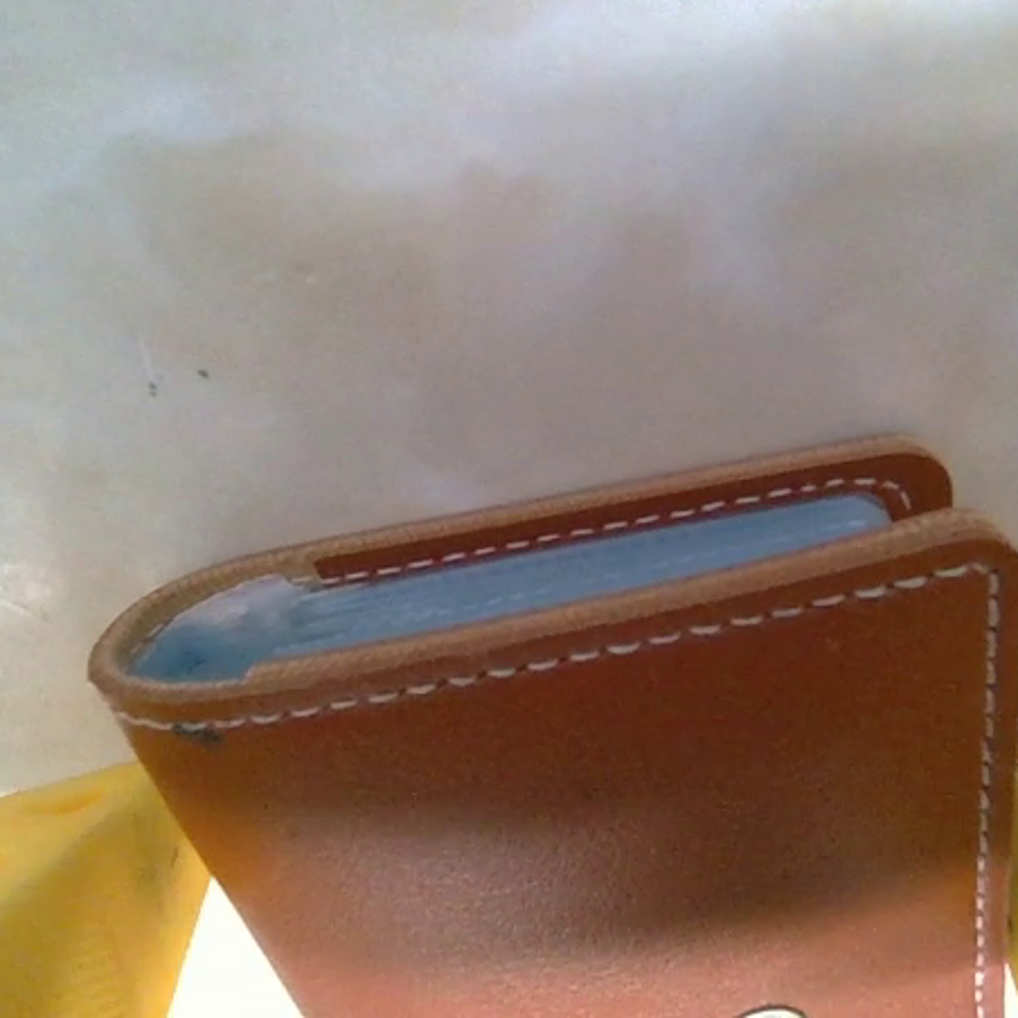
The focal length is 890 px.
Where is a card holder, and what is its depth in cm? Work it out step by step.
Position in the image: (658, 746)
Opposite edges: (124, 728), (1014, 728)
Size in pixels = 1014 - 124 = 890 px
True size ~ 7.1 cm
Distance = focal length * true size / size in pixels = 890 * 7.1 / 890 = 7.1 cm
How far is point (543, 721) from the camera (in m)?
0.068
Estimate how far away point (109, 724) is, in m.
0.092
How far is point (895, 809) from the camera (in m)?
0.075
